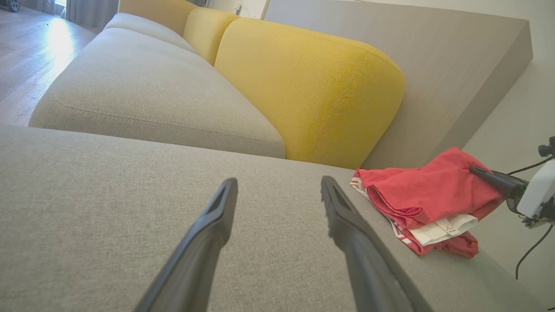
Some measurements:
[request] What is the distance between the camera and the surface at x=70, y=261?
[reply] About 12.4 centimeters.
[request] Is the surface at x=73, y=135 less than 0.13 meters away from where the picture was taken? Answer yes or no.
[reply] No.
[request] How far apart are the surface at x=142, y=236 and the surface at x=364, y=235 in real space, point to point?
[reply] roughly 15.9 centimeters
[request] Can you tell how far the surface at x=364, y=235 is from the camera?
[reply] Somewhere near 7.2 centimeters.
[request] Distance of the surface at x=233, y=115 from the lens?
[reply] The depth is 57.5 centimeters.
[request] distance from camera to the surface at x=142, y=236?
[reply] About 15.7 centimeters.
